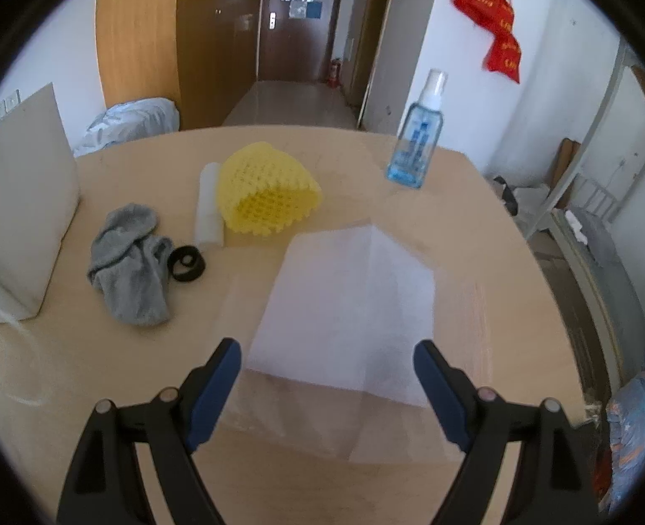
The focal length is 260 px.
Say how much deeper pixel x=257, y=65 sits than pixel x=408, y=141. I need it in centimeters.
About 255.7 centimetres
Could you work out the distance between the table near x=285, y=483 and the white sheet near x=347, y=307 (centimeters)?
About 10.2 centimetres
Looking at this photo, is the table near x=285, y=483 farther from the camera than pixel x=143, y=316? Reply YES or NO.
NO
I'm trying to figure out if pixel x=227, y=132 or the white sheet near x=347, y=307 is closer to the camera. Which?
The white sheet near x=347, y=307
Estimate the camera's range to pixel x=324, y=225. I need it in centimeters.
About 20.2 centimetres
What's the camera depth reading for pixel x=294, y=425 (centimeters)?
About 11.3 centimetres
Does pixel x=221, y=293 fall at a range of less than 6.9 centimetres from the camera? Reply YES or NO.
NO
